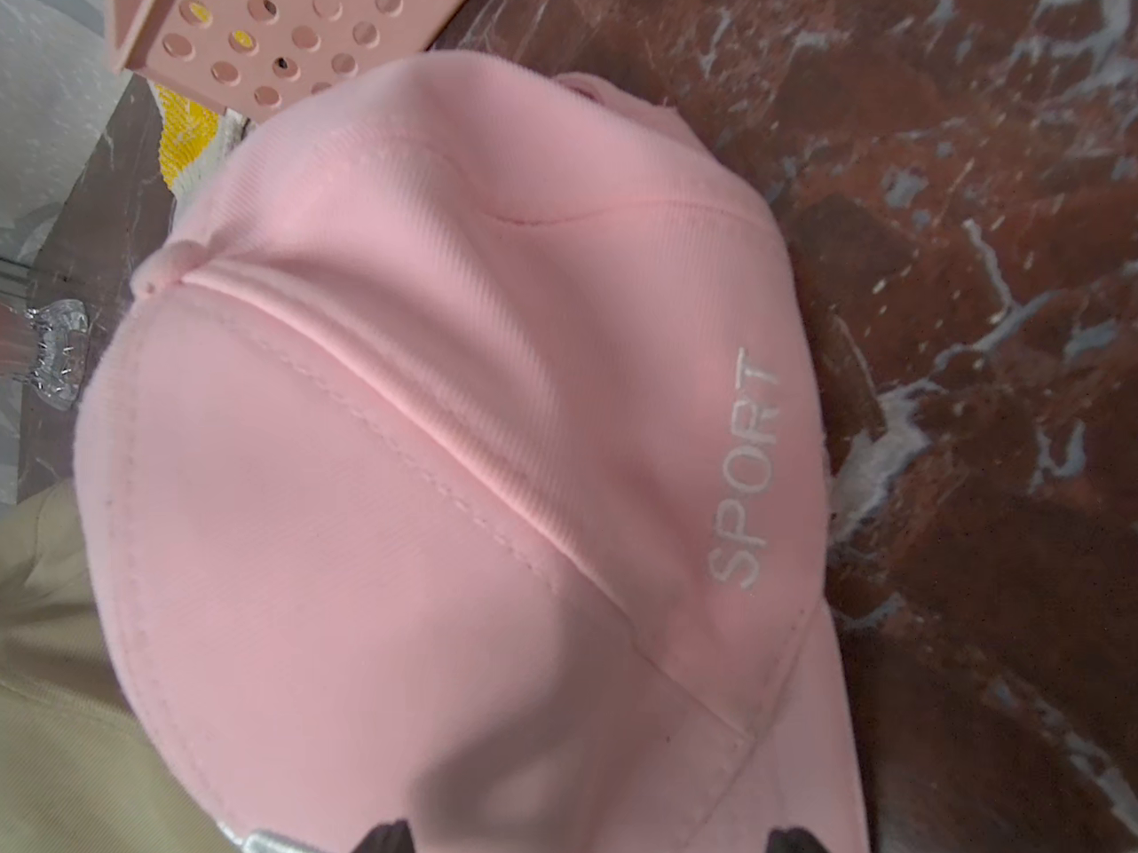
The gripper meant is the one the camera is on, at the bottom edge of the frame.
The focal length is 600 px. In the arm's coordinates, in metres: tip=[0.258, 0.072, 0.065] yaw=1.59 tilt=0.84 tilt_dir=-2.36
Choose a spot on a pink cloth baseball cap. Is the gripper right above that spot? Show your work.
Pink cloth baseball cap: at (453, 502)
Spot straight below the gripper: (743, 759)
Error right in the image ≈ -0.015 m
Error up in the image ≈ 0.051 m
Image right, in the arm's axes = (cos(yaw), sin(yaw)) = (cos(1.59), sin(1.59)) = (-0.019, 1.000)
Image up, in the arm's axes = (-sin(yaw), cos(yaw)) = (-1.000, -0.019)
Move = error right * image right + error up * image up = -0.015 * (-0.019, 1.000) + 0.051 * (-1.000, -0.019) = (-0.051, -0.016) m
Goal = tip + move = (0.258, 0.072) + (-0.051, -0.016) = (0.207, 0.056) m
Distance to move = sqrt((-0.051)^2 + (-0.016)^2) = 0.053 m
Lined up (within 0.02 m)? 0.053 >= 0.02, so no
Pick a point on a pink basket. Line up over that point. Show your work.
Pink basket: at (245, 41)
Spot straight below the gripper: (743, 759)
Error right in the image ≈ -0.163 m
Error up in the image ≈ 0.223 m
Image right, in the arm's axes = (cos(yaw), sin(yaw)) = (cos(1.59), sin(1.59)) = (-0.019, 1.000)
Image up, in the arm's axes = (-sin(yaw), cos(yaw)) = (-1.000, -0.019)
Move = error right * image right + error up * image up = -0.163 * (-0.019, 1.000) + 0.223 * (-1.000, -0.019) = (-0.220, -0.167) m
Goal = tip + move = (0.258, 0.072) + (-0.220, -0.167) = (0.038, -0.095) m
Distance to move = sqrt((-0.220)^2 + (-0.167)^2) = 0.276 m
Lined up already (within 0.02 m)? 0.276 >= 0.02, so no
